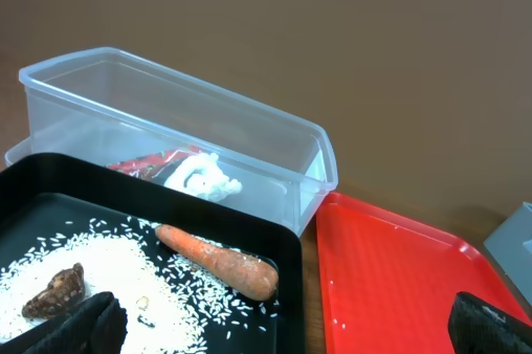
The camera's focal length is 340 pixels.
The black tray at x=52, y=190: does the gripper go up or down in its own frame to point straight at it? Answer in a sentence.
It's down in the gripper's frame.
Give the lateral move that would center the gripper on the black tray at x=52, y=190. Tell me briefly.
231 mm to the left.
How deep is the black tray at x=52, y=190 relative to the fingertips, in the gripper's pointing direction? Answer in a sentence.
I'd say 227 mm.
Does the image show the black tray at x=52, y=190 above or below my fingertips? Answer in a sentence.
In the image, the black tray at x=52, y=190 is above the fingertips.
